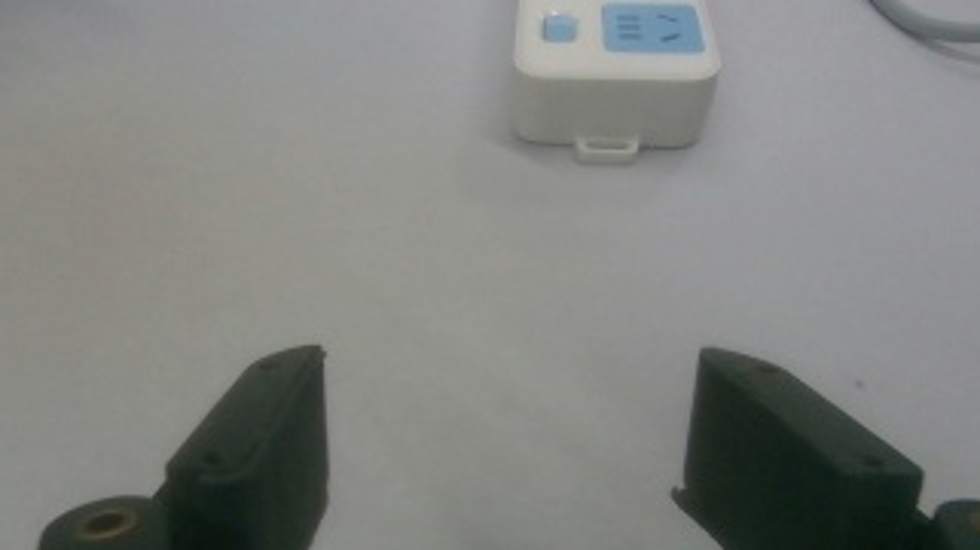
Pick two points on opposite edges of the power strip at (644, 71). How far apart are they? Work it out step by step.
Real span ≈ 6.8 cm
Edge pixels: (514, 71), (715, 71)
Apparent span = 715 − 514 = 201 px
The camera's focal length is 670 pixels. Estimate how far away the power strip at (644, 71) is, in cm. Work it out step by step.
Distance from the camera = focal length × real span ÷ apparent span = 670 × 6.8 ÷ 201 = 22.7 cm
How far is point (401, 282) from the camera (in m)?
0.210
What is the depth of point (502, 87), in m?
0.273
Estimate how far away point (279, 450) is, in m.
0.075
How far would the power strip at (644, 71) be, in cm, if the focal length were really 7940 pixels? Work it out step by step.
Distance from the camera = focal length × real span ÷ apparent span = 7940 × 6.8 ÷ 201 = 268.6 cm
